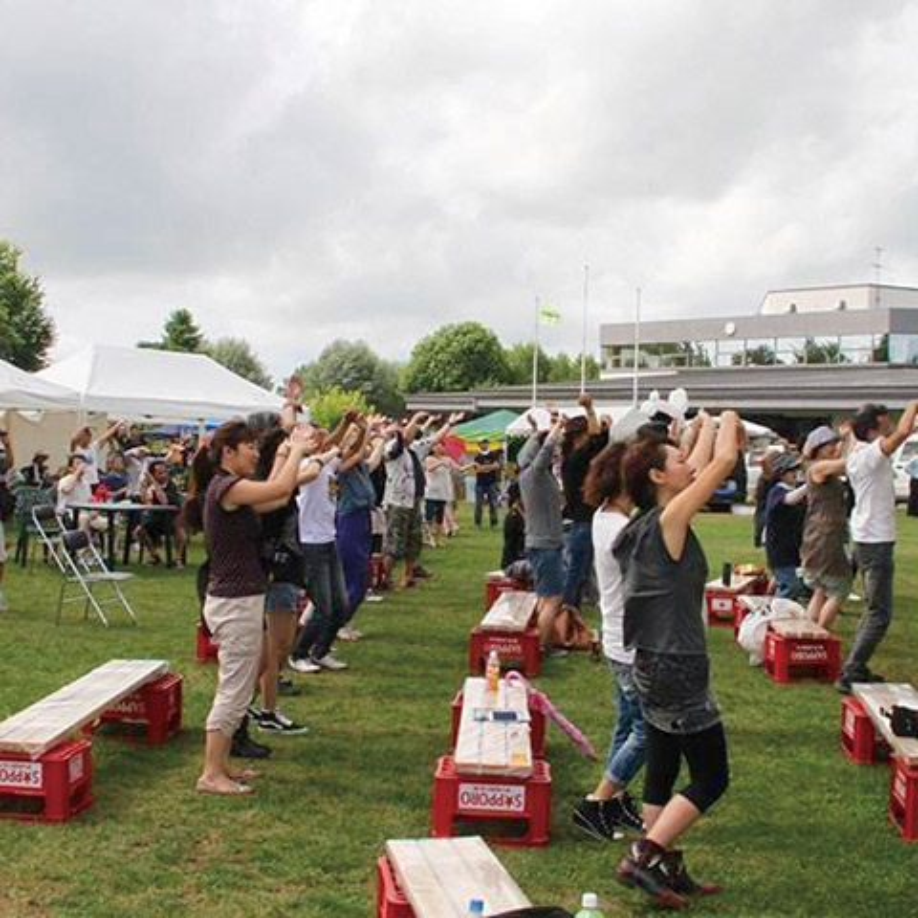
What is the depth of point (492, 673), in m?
6.434
